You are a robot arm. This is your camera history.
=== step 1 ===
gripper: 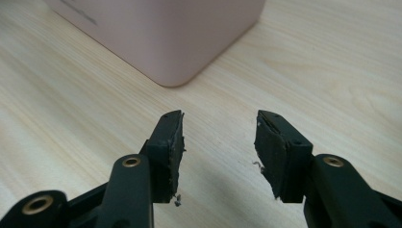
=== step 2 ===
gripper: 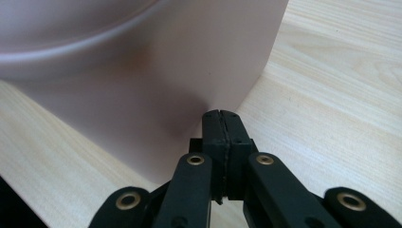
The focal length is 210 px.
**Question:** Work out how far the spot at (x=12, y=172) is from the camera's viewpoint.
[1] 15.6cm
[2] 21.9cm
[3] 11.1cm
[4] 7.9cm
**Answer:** [1] 15.6cm

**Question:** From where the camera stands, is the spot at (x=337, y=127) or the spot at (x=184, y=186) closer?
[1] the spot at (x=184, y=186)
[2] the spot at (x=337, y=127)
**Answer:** [1] the spot at (x=184, y=186)

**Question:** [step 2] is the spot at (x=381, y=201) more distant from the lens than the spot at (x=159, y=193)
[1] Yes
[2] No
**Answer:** [1] Yes

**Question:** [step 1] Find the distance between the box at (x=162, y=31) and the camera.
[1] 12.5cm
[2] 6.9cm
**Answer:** [1] 12.5cm

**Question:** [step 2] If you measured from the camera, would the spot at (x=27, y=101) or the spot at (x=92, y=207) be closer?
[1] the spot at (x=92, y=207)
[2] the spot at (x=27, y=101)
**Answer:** [1] the spot at (x=92, y=207)

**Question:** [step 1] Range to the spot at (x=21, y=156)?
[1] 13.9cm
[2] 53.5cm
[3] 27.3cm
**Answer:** [1] 13.9cm

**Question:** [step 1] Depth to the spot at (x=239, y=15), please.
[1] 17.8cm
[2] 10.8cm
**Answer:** [1] 17.8cm

